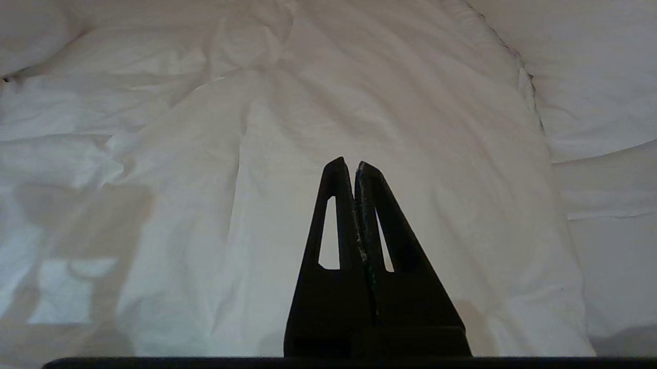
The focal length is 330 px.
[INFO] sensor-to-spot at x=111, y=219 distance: 34.9 centimeters.
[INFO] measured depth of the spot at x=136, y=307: 34.0 centimeters.
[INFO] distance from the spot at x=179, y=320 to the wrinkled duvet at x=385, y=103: 32.6 centimeters.
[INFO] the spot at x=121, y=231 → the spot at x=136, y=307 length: 8.0 centimeters.
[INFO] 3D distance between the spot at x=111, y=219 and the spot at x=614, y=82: 57.1 centimeters.
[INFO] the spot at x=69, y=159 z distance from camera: 38.8 centimeters.
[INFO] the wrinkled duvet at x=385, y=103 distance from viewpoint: 39.0 centimeters.
